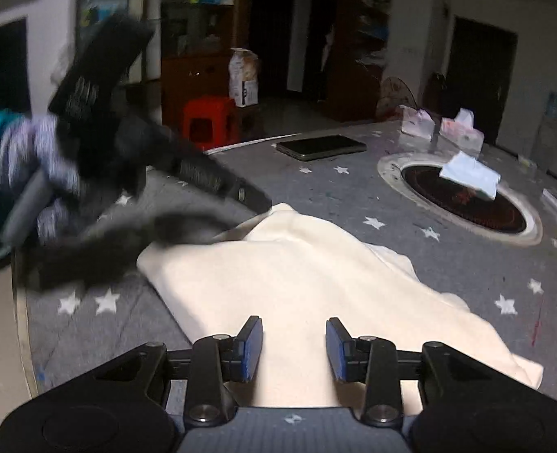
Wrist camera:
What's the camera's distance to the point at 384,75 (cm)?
~376.0 centimetres

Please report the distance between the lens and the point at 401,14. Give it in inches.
~126.4 inches

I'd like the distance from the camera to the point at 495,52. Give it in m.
~3.109 metres

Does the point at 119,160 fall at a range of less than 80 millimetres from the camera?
no

